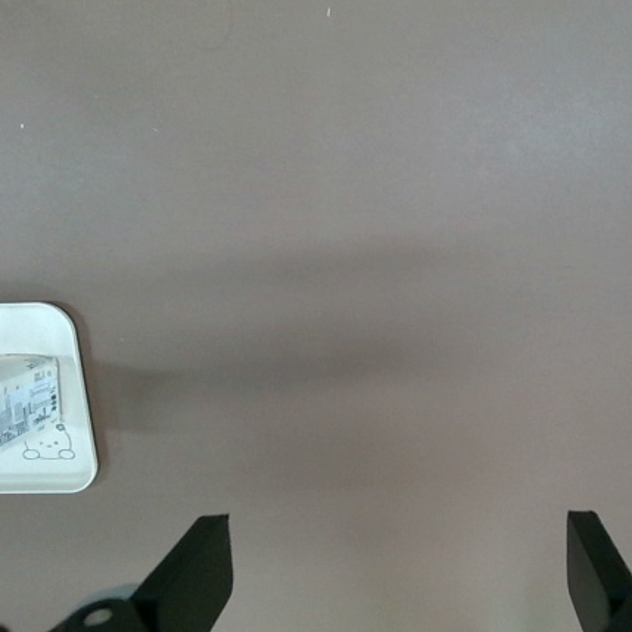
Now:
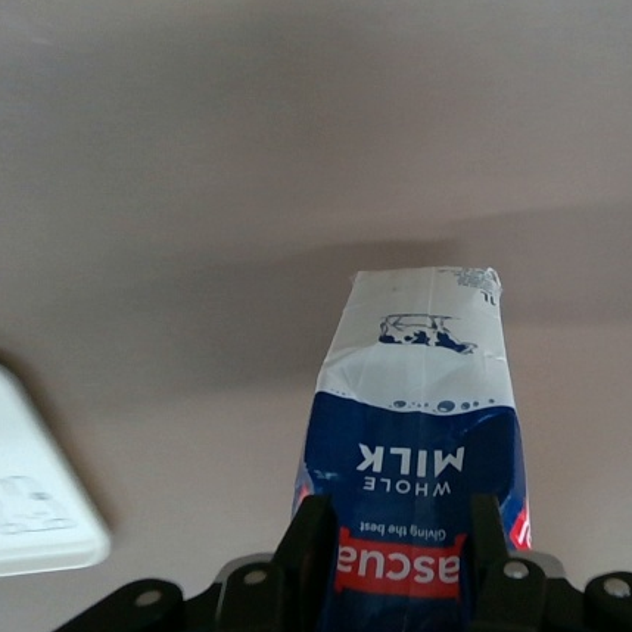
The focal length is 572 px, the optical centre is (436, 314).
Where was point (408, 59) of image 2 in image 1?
[343, 158]
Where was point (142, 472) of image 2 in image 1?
[135, 416]
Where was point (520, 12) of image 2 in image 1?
[403, 140]
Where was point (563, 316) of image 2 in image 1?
[430, 322]
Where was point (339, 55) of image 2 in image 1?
[307, 152]
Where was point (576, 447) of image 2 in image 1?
[442, 430]
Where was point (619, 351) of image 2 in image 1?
[468, 353]
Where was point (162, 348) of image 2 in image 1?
[173, 319]
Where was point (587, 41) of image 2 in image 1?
[439, 157]
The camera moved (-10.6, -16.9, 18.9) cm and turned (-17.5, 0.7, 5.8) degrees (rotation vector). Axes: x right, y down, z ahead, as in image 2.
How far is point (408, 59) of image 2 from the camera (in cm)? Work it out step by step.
Same point in image 1: (343, 158)
Lens distortion: small
With the camera's turn undone = (343, 158) rotated by (17.5, -0.7, -5.8) degrees = (295, -41)
Parallax in x = 295 − 408 = -113 px
Pixels from centre = 295 − 436 = -141 px
Depth = (focal length × move right − pixels from centre × move ahead) / parallax = (572 × (-10.6) − (-141) × 18.9) / (-113) = (-6063.2 − (-2664.9)) / (-113) = -3398.3 / (-113) = 30.1 cm
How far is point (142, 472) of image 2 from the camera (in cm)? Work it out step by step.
Same point in image 1: (135, 416)
Lens distortion: small
With the camera's turn undone = (135, 416) rotated by (17.5, -0.7, -5.8) degrees = (134, 270)
Parallax in y = 270 − 472 = -202 px
Pixels from centre = 270 − 314 = -44 px
Depth = (focal length × move down − pixels from centre × move ahead) / parallax = (572 × (-16.9) − (-44) × 18.9) / (-202) = (-9666.8 − (-831.6)) / (-202) = -8835.2 / (-202) = 43.7 cm
